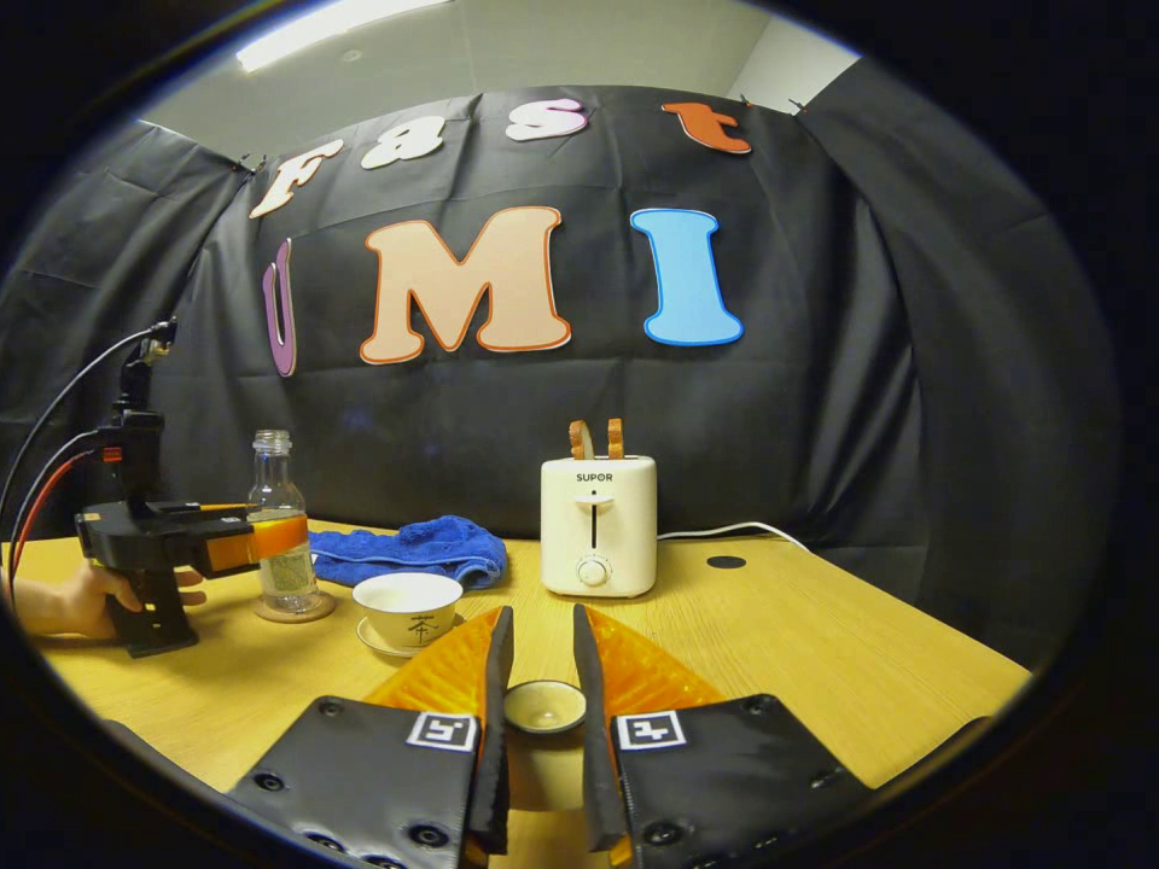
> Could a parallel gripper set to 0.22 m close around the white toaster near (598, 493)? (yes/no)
yes
